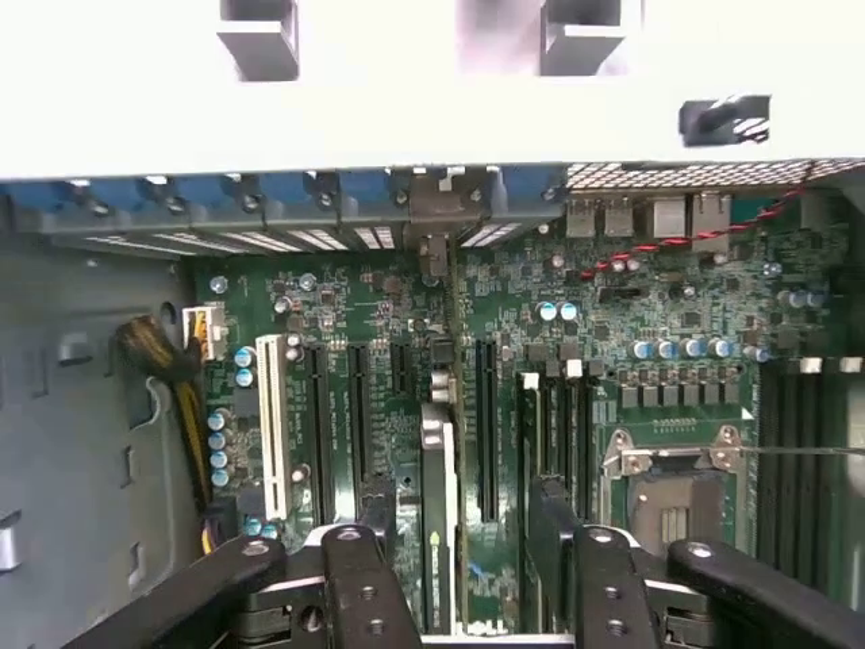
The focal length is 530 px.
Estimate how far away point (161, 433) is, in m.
0.225
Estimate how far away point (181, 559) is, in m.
0.238
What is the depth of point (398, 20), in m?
0.261
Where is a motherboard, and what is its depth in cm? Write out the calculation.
Position in the image: (581, 361)
Opposite edges: (210, 448), (761, 398)
Apparent size = sqrt((761 - 210)^2 + (448 - 398)^2) = 553 px
Physical size: about 27.3 cm
Distance = focal length * physical size / apparent size = 530 * 27.3 / 553 = 26.2 cm
